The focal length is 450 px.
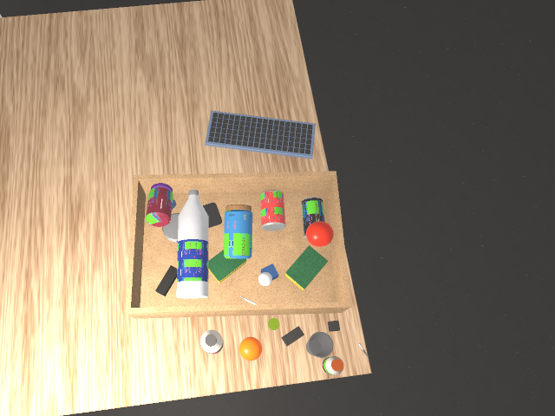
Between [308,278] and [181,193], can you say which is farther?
[181,193]

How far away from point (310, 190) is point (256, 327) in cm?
46.0

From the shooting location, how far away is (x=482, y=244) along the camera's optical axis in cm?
217.2

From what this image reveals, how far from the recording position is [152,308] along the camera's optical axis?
1.158 metres

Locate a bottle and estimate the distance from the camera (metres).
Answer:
[332,365], 1.159 metres

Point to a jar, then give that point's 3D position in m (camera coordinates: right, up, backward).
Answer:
(238, 231), at (-0.111, -0.067, -1.241)

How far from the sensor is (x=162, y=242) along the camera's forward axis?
1.343 metres

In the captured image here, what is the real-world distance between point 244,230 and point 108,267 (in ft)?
1.415

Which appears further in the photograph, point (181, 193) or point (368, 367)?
point (181, 193)

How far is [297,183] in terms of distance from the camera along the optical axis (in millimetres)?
1382

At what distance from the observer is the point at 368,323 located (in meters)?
1.993

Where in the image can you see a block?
(292, 336)

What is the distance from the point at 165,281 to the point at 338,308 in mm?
499

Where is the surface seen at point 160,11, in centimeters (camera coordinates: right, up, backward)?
(-44.1, 74.3, -165.7)

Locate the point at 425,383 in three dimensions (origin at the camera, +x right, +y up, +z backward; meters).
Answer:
(0.617, -0.737, -1.927)

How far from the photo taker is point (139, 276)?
1266mm

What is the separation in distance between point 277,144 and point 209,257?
0.440m

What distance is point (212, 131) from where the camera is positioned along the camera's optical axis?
147.6 centimetres

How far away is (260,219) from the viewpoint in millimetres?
1397

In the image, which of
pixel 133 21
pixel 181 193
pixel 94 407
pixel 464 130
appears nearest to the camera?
pixel 94 407
